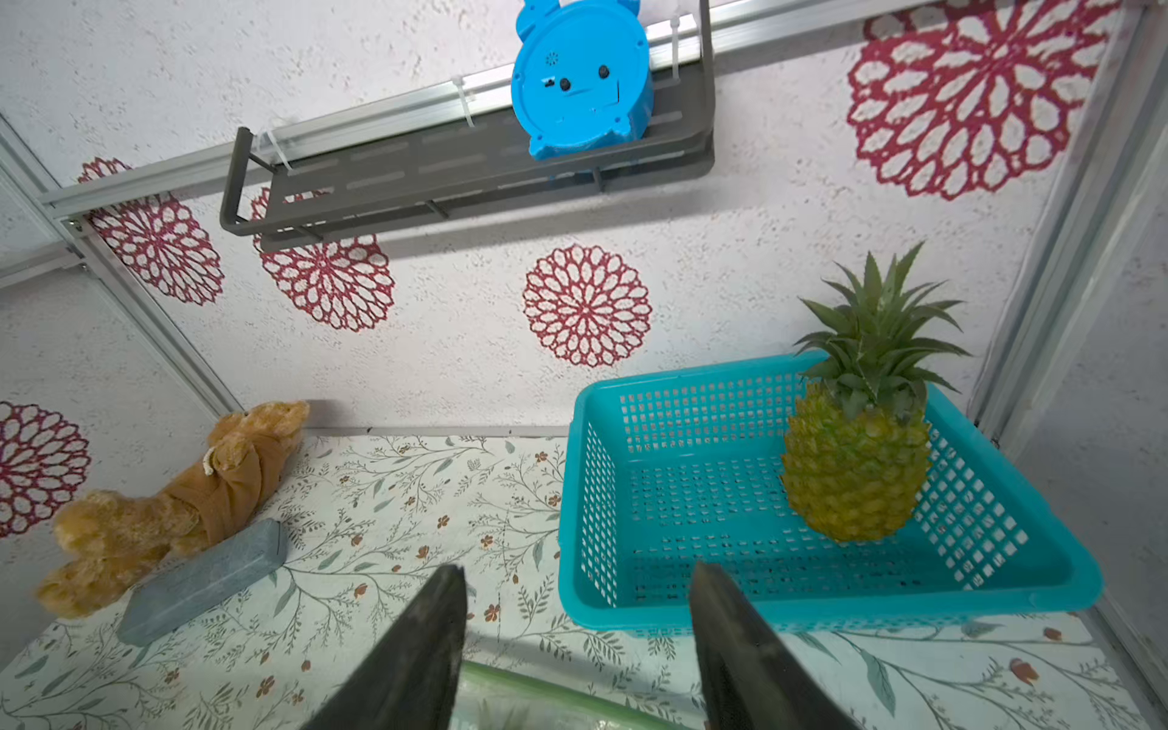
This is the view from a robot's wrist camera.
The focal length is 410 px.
Can you work out the 3D position of the pineapple relative to the camera? Please use x right, y down, z forward and give the numbers in centimeters.

22.7, 6.0, 33.2

